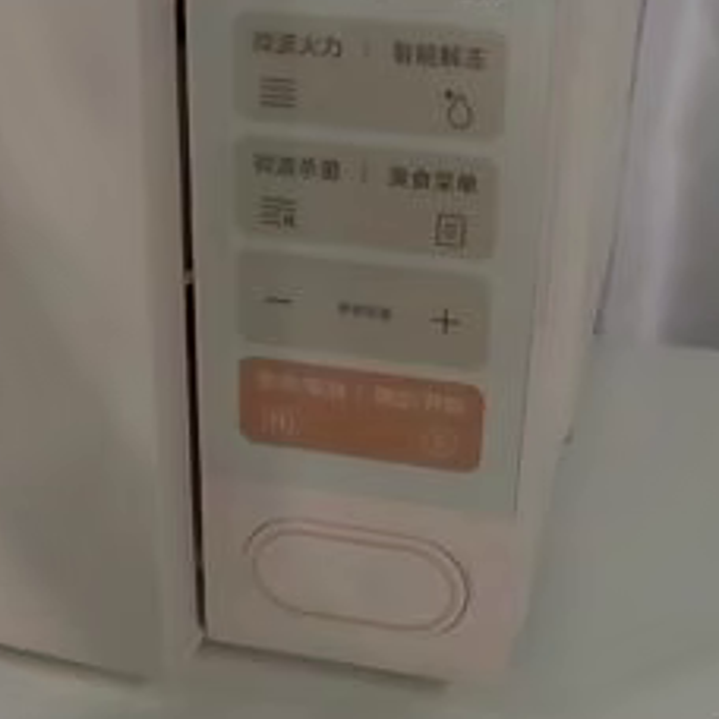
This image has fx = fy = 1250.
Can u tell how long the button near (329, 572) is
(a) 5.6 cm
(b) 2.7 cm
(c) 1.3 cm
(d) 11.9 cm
a
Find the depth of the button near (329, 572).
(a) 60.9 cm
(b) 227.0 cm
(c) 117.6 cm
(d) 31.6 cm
d
